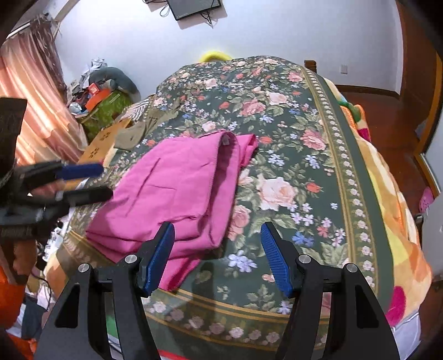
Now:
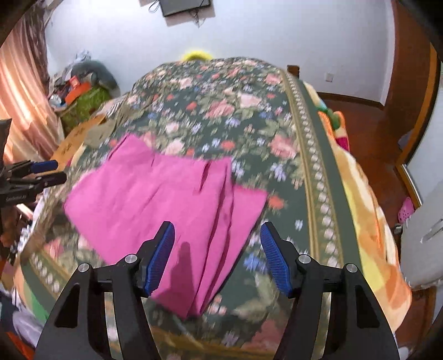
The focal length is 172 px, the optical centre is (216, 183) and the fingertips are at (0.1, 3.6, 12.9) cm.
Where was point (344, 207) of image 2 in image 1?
[370, 190]
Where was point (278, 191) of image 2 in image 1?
[313, 179]
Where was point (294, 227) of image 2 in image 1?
[330, 208]
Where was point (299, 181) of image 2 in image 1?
[331, 169]
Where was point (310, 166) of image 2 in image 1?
[339, 155]
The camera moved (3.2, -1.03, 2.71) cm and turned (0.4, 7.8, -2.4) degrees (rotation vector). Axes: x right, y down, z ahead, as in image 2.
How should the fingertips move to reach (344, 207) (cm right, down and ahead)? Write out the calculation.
In image 1: (370, 190)
Lens distortion: too large to triangulate
Estimated depth ≈ 17.5 cm
Right of the camera ≈ 16.5 cm
Down from the camera ≈ 3.0 cm
Offset = (right, down, depth) - fingertips = (16.5, 3.0, 17.5) - (0.1, 3.6, 12.9) = (16.4, -0.6, 4.6) cm
Would the fingertips close on that exact spot? no
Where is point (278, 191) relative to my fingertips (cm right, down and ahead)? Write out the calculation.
In image 1: (313, 179)
Lens distortion: too large to triangulate
Estimated depth ≈ 20.8 cm
Right of the camera ≈ 7.8 cm
Down from the camera ≈ 1.0 cm
Offset = (right, down, depth) - fingertips = (7.8, 1.0, 20.8) - (0.1, 3.6, 12.9) = (7.7, -2.6, 7.9) cm
Would the fingertips close on that exact spot? no
